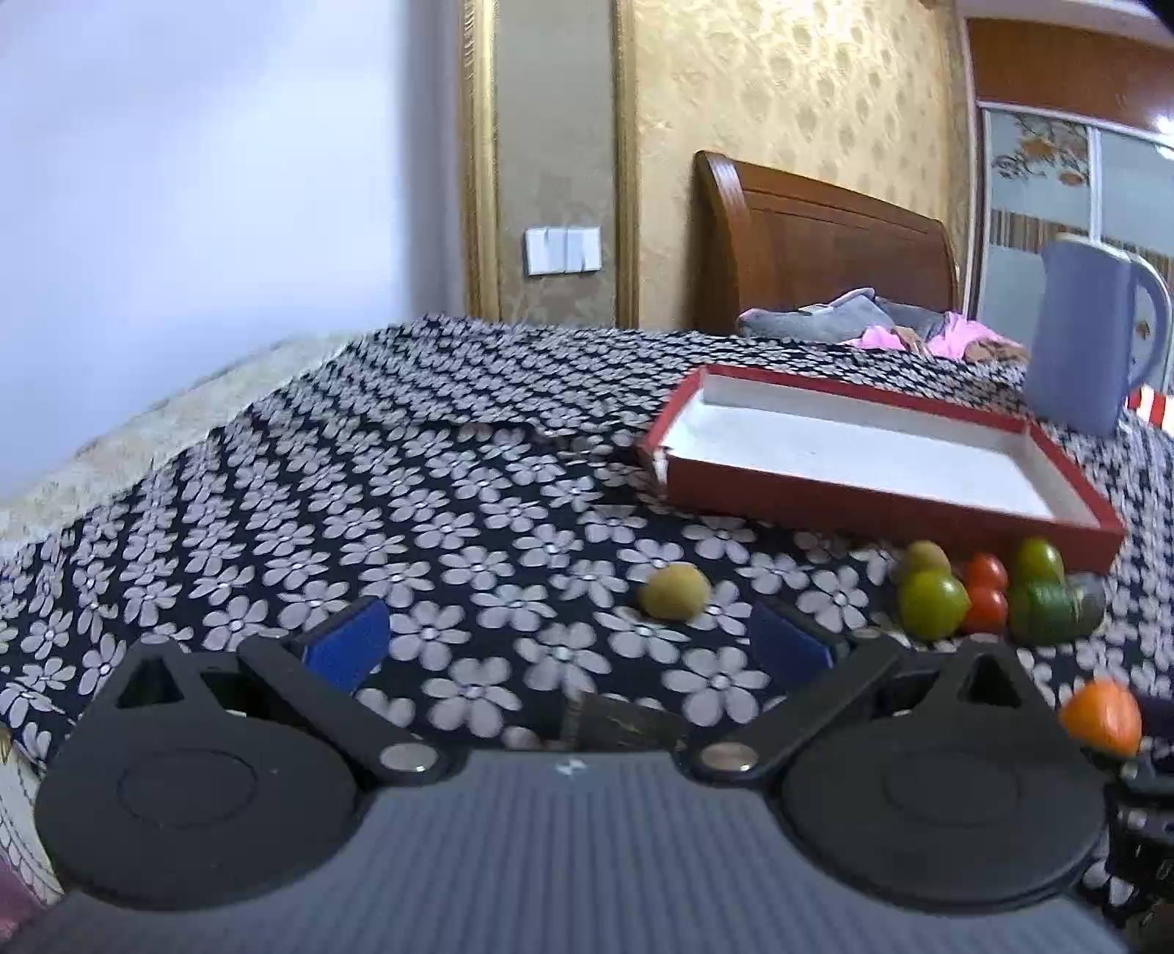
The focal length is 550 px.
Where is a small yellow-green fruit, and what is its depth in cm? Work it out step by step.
Pixel: (674, 594)
Edges: (645, 612), (704, 576)
Size in the image = √((704 - 645)² + (612 - 576)²) = 69 px
Physical size ≈ 3.1 cm
Depth = focal length × physical size / size in the image = 550 × 3.1 / 69 = 24.7 cm
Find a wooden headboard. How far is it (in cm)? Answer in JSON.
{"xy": [784, 240], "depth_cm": 134.4}
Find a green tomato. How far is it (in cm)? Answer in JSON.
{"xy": [935, 604], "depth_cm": 19.8}
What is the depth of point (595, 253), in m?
1.092
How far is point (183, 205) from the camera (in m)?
0.676
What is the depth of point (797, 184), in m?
1.365
